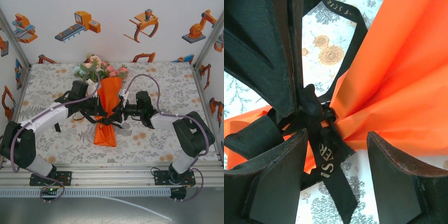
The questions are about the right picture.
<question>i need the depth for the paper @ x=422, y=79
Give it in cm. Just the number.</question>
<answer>17.0</answer>
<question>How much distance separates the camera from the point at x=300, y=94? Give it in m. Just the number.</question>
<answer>0.128</answer>
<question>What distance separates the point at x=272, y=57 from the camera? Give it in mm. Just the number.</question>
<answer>109</answer>
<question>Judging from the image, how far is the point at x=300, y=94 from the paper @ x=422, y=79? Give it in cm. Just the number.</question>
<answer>11.5</answer>
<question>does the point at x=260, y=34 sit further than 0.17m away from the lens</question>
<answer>no</answer>
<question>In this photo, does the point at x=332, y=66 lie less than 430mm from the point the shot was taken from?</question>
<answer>yes</answer>
